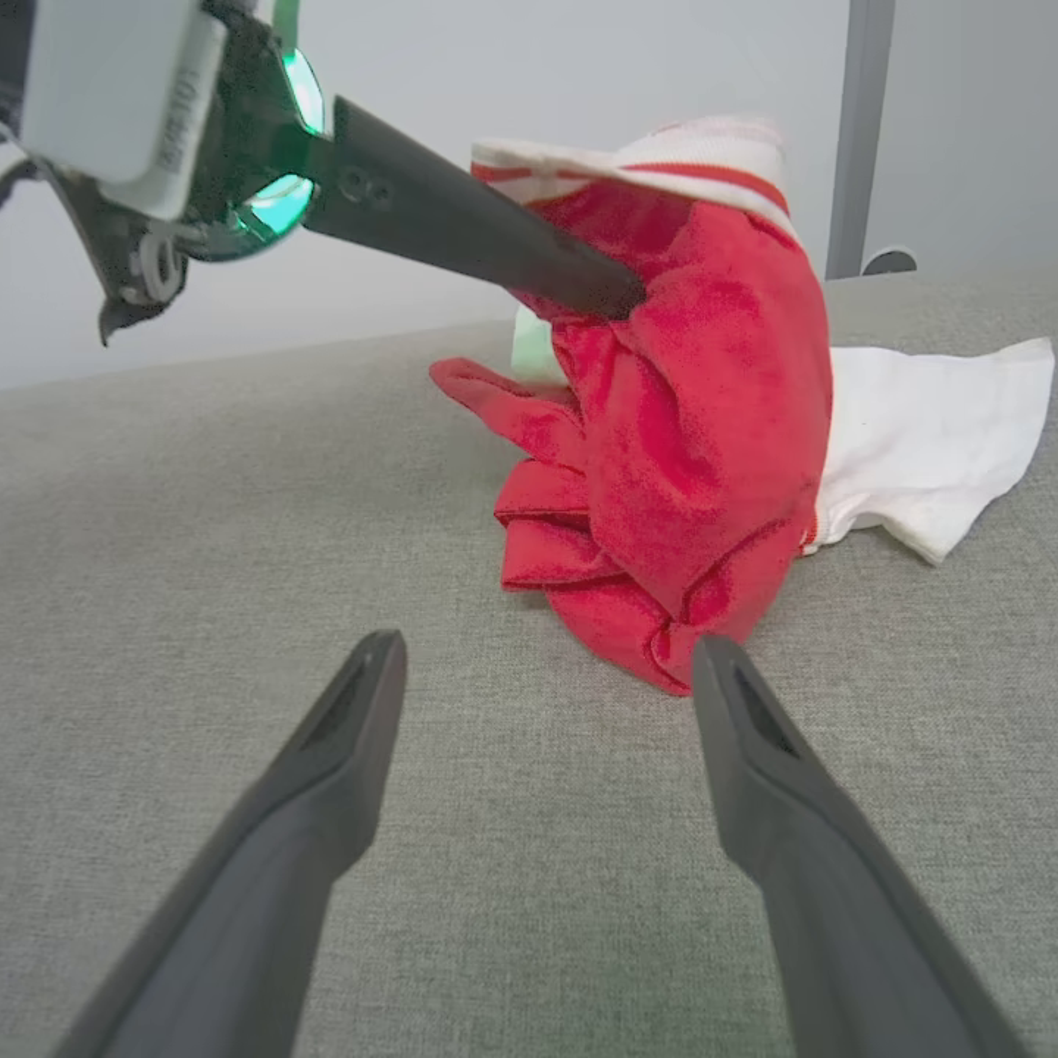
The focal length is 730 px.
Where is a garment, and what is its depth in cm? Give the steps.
Location: (654, 509)
Edges: (608, 155), (664, 688)
Apparent size = √((664 - 608)² + (688 - 155)²) = 536 px
True size ≈ 14.6 cm
Depth = focal length × true size / apparent size = 730 × 14.6 / 536 = 19.9 cm
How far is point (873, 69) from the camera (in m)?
0.50
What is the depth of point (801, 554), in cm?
24.7
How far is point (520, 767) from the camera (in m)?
0.21
